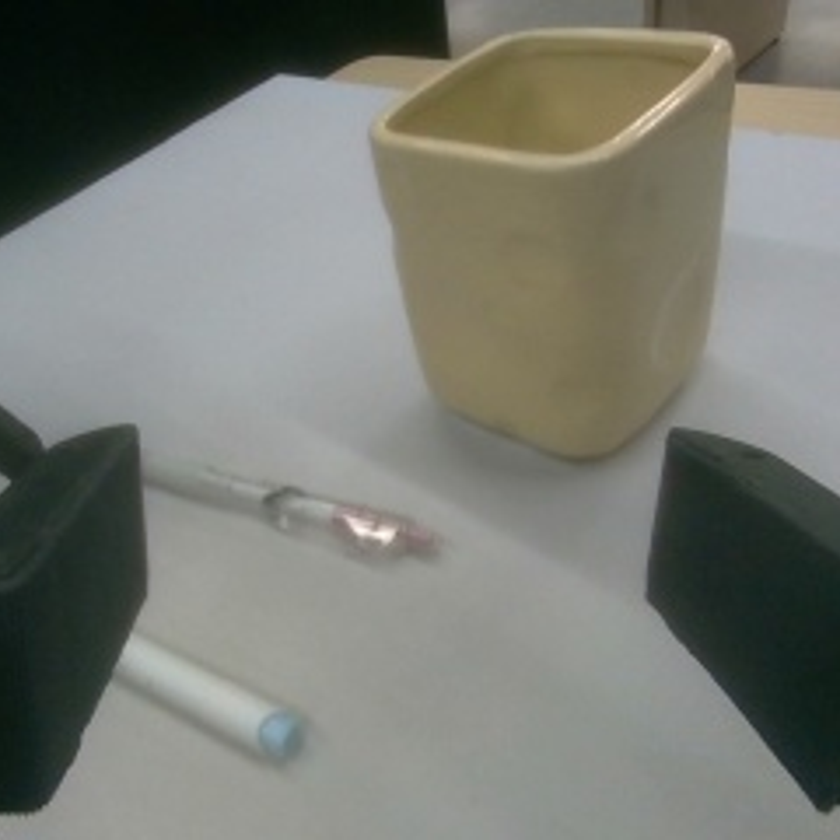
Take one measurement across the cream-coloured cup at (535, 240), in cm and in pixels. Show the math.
Physical size ~ 9.7 cm
Opposite edges: (397, 236), (715, 247)
Apparent size = sqrt((715 - 397)**2 + (247 - 236)**2) = 318 px
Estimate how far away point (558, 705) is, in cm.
20.2
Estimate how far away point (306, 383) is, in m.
0.33
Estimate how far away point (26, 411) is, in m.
0.36
